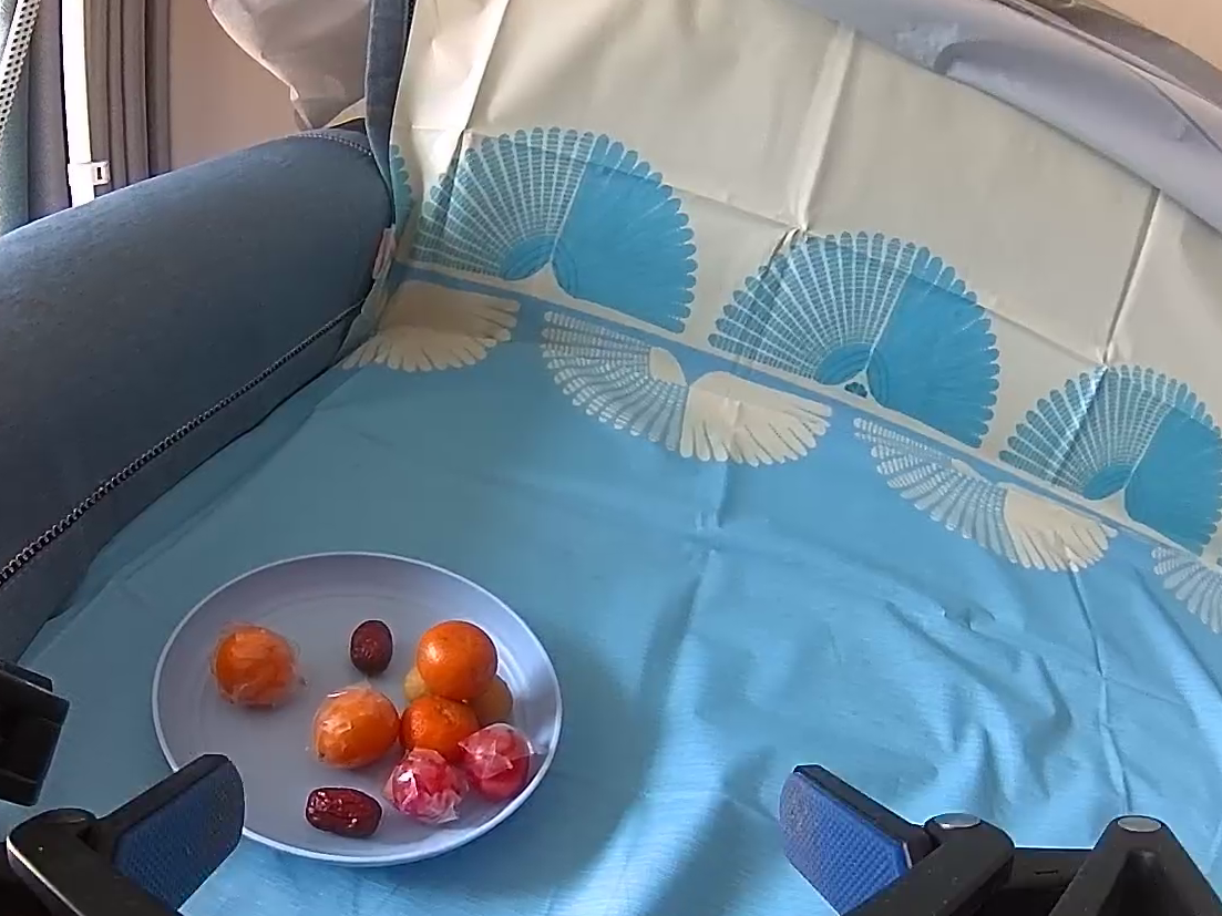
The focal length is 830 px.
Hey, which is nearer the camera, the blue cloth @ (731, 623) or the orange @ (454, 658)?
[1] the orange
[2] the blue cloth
1
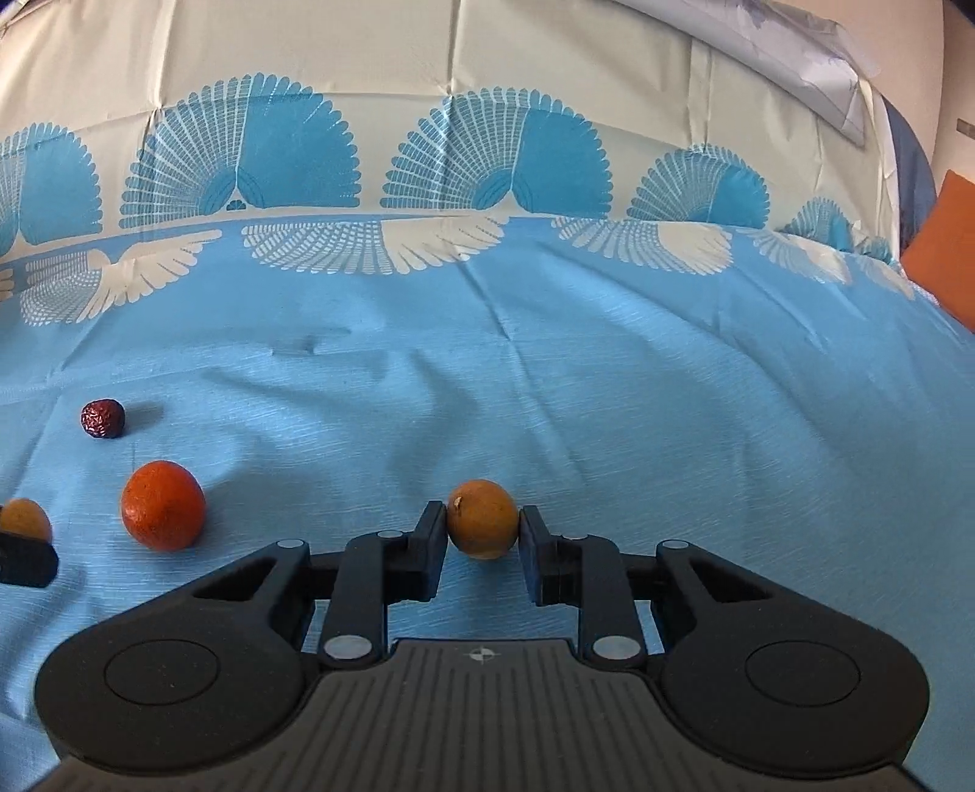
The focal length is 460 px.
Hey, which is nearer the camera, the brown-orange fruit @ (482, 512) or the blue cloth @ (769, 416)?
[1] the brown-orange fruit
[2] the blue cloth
1
